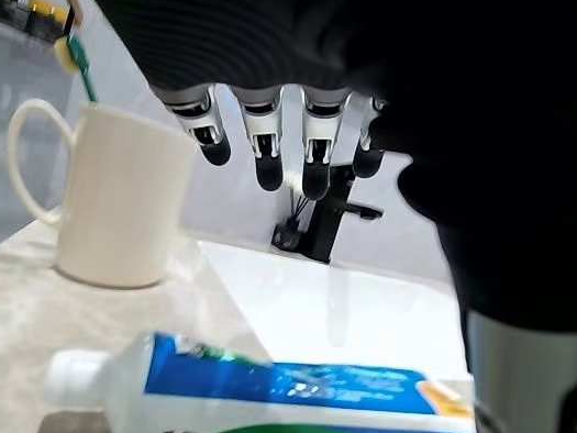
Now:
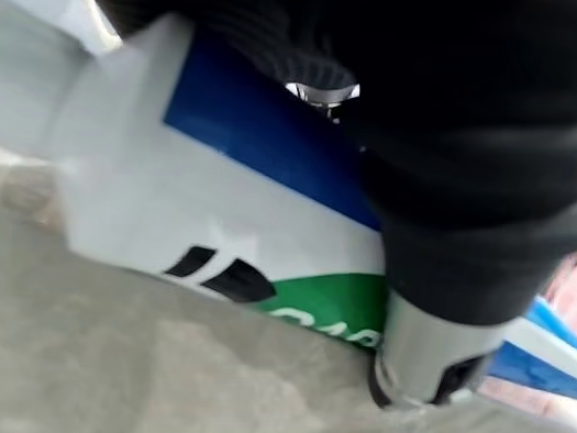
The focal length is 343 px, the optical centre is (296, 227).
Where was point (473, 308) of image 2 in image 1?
on the gripper
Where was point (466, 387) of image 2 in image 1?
on the gripper
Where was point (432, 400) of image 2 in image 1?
on the gripper
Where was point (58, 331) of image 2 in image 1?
out of view
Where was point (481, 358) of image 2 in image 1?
on the gripper
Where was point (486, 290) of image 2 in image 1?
on the gripper
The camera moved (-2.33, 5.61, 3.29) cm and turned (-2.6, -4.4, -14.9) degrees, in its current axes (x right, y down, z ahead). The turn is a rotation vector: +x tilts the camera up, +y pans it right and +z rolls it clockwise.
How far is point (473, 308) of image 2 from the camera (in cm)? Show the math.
Same point in image 1: it moves with the camera, so can't triangulate
Depth ≈ 6.8 cm
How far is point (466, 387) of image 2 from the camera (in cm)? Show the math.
Same point in image 1: it moves with the camera, so can't triangulate
Depth ≈ 8.5 cm
